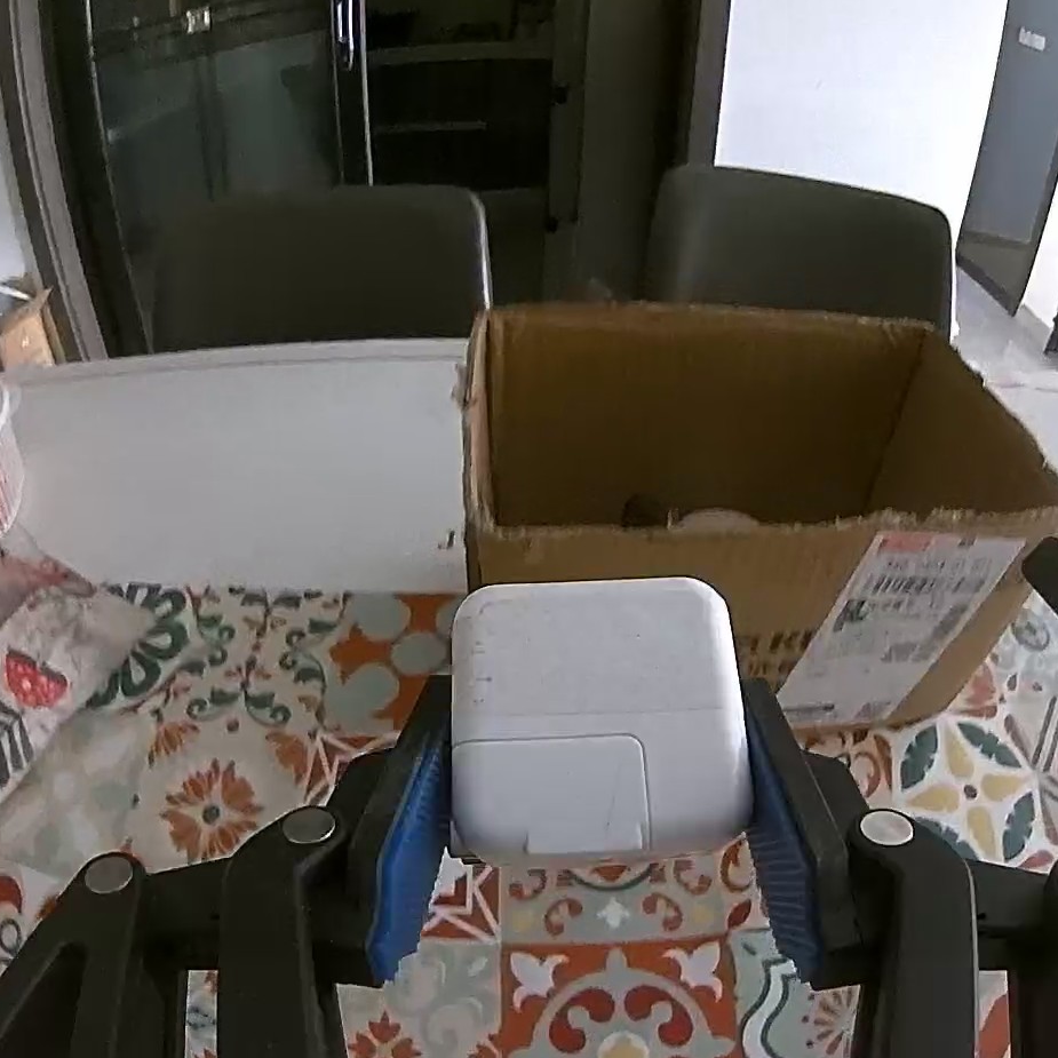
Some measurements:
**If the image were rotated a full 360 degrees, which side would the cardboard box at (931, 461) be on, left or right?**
Right.

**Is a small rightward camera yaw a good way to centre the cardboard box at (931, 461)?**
Yes.

